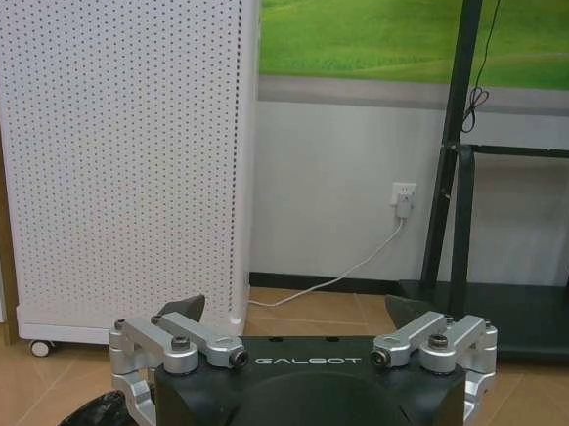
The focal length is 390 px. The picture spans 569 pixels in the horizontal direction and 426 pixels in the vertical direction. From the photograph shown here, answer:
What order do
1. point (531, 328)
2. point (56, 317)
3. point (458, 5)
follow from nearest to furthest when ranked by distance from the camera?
point (56, 317)
point (531, 328)
point (458, 5)

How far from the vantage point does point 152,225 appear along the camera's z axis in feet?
2.878

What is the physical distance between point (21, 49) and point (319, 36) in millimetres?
853

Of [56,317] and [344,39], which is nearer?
[56,317]

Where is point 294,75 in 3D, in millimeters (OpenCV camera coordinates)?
(34, -463, 1296)

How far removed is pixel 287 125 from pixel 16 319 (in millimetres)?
990

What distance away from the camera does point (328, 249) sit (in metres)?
1.439

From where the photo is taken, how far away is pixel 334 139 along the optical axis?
1.345 m

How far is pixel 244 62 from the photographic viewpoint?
802mm

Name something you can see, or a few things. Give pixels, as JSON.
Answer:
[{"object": "cord", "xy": [353, 269]}]

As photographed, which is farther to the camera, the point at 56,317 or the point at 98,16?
the point at 56,317

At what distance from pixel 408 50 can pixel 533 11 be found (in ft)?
1.332

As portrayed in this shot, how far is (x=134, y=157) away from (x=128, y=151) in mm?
18

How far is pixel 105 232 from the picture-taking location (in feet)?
2.897

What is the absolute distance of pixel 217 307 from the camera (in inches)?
36.29

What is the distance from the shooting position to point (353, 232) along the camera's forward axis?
1.422m

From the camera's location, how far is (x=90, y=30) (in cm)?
78.3

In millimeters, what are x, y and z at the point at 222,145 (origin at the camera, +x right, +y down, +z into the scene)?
(-135, -148, 835)
